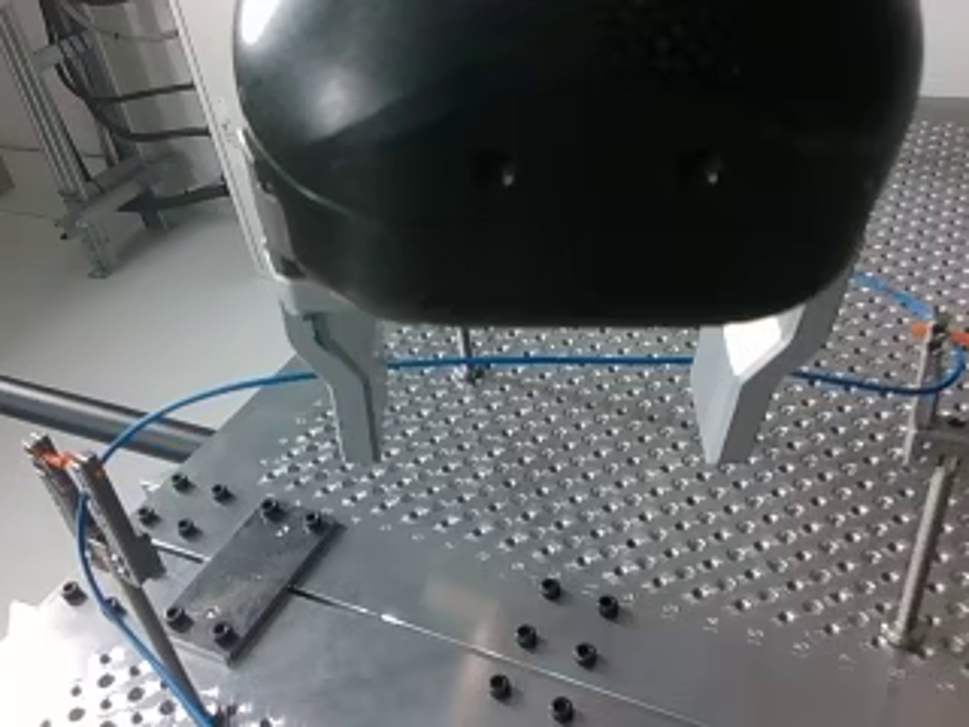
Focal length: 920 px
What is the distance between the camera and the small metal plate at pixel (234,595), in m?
around 0.479 metres
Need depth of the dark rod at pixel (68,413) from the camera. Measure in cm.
around 68.7 centimetres
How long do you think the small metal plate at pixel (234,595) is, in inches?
around 3.8 inches
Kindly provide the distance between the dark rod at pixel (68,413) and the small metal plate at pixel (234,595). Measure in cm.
around 28.7 centimetres
